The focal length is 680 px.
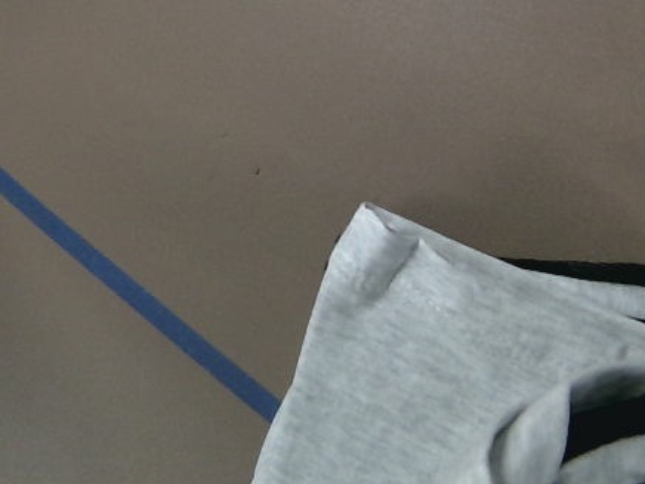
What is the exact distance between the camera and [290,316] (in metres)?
0.265

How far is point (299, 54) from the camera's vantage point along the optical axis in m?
0.258

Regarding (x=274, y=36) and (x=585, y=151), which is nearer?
(x=585, y=151)

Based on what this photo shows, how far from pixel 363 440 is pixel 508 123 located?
11.8 centimetres

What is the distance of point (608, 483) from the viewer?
20.5 cm

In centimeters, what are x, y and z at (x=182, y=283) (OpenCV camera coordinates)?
(-5.6, 1.7, 28.5)

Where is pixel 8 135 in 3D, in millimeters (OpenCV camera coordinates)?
(-143, -49, 324)

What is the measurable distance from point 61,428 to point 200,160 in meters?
0.136

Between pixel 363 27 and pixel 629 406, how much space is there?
0.514ft

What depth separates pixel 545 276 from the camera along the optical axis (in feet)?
0.715

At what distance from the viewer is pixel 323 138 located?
0.256 metres

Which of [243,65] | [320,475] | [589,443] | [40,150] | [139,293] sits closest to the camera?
[589,443]

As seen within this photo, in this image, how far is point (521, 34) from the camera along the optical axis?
0.223 m

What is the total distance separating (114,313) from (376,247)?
13.9cm

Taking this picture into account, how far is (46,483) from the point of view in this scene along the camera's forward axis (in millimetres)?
320

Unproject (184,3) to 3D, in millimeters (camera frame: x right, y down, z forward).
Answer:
(-56, -97, 280)

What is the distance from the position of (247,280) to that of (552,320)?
0.393 feet

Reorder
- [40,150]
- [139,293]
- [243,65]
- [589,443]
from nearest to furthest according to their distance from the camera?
[589,443] < [243,65] < [139,293] < [40,150]

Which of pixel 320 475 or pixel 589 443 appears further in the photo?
pixel 320 475

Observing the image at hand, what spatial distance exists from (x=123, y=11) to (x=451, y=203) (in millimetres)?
165

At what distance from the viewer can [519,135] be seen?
8.87 inches

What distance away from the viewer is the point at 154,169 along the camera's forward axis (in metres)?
0.289

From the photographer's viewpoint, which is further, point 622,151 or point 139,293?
point 139,293
